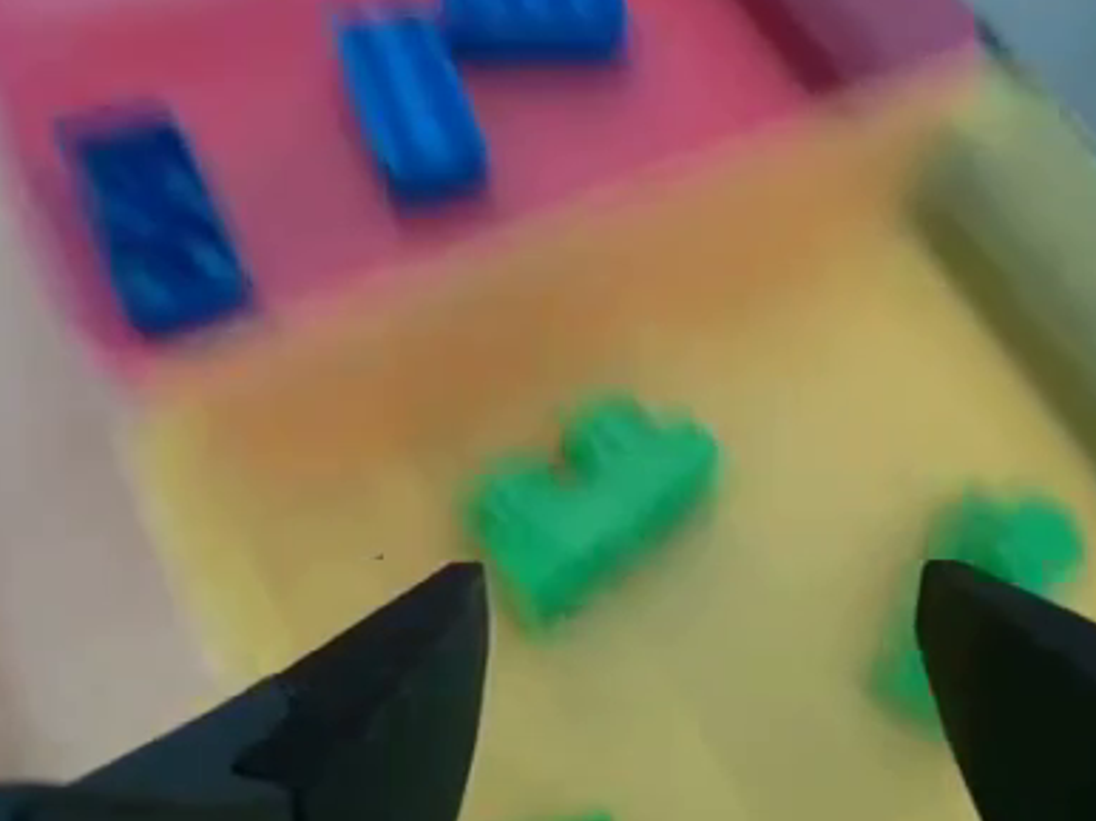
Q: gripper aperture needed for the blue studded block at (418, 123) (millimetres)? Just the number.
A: 32
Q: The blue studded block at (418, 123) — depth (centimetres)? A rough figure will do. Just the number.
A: 27
